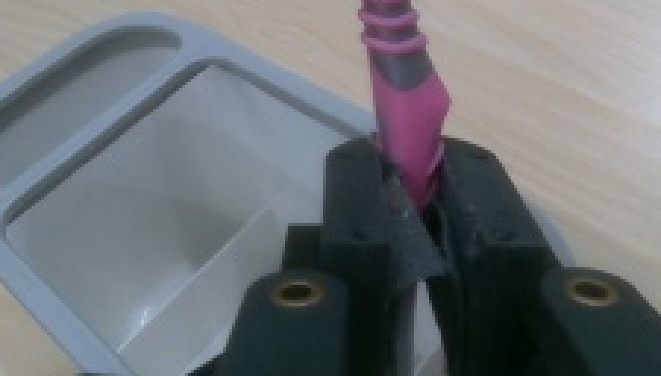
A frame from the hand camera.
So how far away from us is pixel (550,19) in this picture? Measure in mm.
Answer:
322 mm
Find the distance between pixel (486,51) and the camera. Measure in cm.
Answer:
31 cm
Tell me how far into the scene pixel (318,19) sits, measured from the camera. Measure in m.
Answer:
0.35 m
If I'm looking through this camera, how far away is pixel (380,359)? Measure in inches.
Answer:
3 in
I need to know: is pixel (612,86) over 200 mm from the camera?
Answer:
yep
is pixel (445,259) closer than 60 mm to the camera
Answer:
nope
